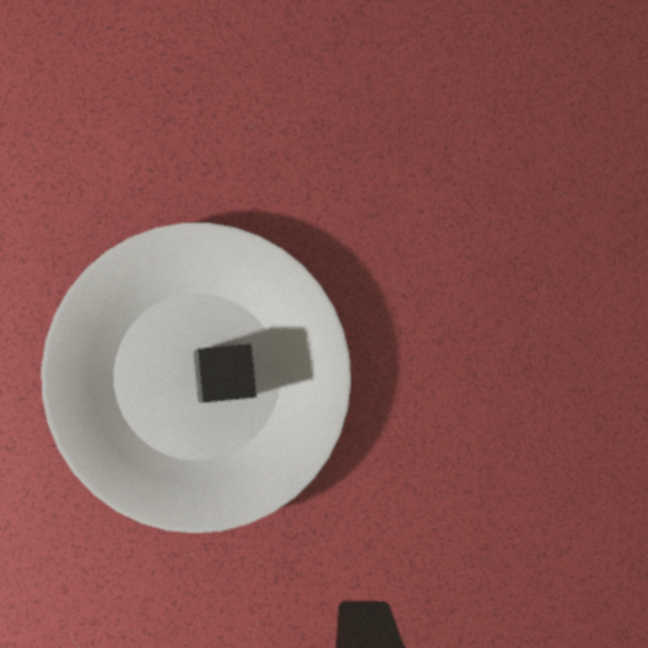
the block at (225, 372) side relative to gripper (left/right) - Right
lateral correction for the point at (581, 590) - Right
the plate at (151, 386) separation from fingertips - 27.1 centimetres
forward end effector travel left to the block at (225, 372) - 24.4 centimetres
